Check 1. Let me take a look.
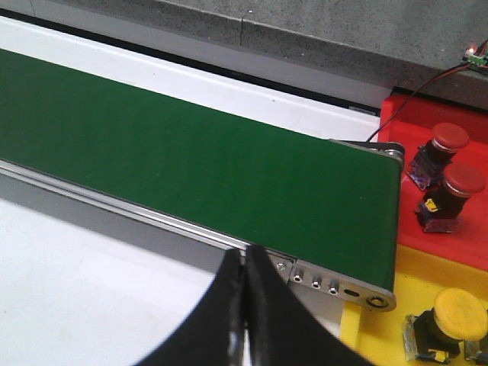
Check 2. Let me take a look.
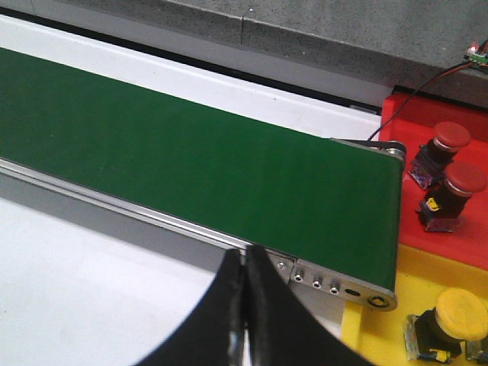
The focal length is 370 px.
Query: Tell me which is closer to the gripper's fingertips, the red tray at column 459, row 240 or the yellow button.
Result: The yellow button.
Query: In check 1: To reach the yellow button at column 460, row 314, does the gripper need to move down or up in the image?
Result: Down.
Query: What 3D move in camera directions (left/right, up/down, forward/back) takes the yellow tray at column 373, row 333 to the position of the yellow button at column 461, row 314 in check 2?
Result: 39 mm right, then 40 mm up, then 64 mm back.
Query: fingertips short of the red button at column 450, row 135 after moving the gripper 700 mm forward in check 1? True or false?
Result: False.
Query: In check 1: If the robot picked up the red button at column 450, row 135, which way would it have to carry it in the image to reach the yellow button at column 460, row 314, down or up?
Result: Down.
